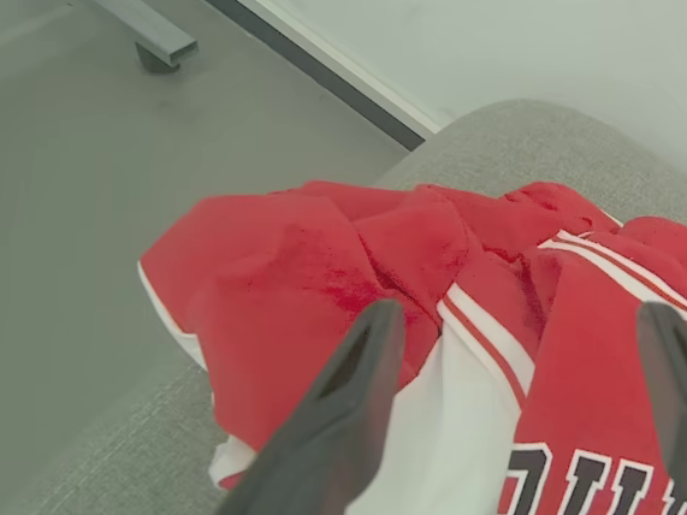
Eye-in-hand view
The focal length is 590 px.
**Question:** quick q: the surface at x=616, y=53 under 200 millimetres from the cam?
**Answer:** No.

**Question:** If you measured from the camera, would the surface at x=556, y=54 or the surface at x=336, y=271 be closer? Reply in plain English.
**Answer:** The surface at x=336, y=271, I think.

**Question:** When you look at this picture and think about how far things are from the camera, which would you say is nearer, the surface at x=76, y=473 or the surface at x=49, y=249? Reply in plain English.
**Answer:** The surface at x=76, y=473 is closer to the camera.

